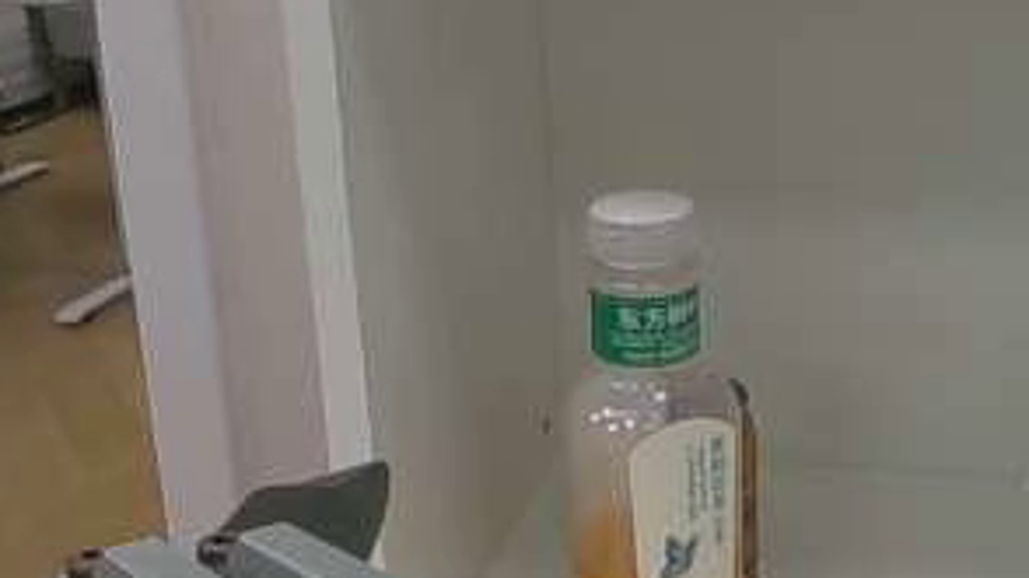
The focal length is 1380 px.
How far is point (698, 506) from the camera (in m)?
0.509
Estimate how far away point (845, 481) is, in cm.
71.1
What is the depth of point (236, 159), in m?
0.768
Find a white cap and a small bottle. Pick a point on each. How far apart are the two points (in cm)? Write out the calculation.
White cap: pixel (642, 225), depth ≈ 49.2 cm
Small bottle: pixel (663, 460), depth ≈ 49.9 cm
Difference across the image ≈ 8.6 cm
Depth difference = 49.9 − 49.2 = 0.7 cm
Straight-line distance = √(difference across the image² + depth difference²) = √(8.6² + 0.7²) = 8.6 cm
